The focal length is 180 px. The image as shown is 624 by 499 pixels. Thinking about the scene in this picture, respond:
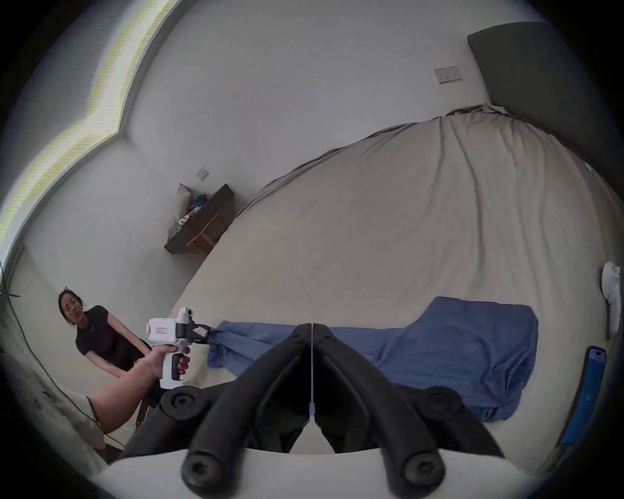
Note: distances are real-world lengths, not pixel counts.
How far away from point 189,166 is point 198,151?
0.260 m

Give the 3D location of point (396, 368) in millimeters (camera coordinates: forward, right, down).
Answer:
(203, 116, 163)

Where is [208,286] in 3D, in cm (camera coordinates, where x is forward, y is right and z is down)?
(75.4, -47.5, 16.8)

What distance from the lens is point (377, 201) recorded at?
0.500 metres

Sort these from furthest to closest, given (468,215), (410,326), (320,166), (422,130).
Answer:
1. (320,166)
2. (422,130)
3. (468,215)
4. (410,326)

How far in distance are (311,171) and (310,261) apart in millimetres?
787

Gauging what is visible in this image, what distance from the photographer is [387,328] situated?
0.258 meters

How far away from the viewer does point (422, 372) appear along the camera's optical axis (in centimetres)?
18.0

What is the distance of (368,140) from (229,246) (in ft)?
3.401

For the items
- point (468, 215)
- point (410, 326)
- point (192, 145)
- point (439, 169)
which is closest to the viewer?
point (410, 326)

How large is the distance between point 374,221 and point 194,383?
26.58 inches

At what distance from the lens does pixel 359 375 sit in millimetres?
60

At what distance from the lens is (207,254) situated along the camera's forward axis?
1.627 meters

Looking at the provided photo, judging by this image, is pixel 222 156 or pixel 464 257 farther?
pixel 222 156

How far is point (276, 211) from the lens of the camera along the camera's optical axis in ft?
2.950

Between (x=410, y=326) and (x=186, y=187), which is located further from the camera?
(x=186, y=187)

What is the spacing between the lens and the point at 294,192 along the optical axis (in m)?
0.949

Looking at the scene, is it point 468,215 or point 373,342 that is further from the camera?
point 468,215

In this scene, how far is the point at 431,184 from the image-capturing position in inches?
16.49

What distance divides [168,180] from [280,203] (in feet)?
6.182

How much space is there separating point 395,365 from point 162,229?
2.480m

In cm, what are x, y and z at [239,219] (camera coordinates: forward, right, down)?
(123.6, -51.6, -21.7)

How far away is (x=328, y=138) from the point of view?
1121mm
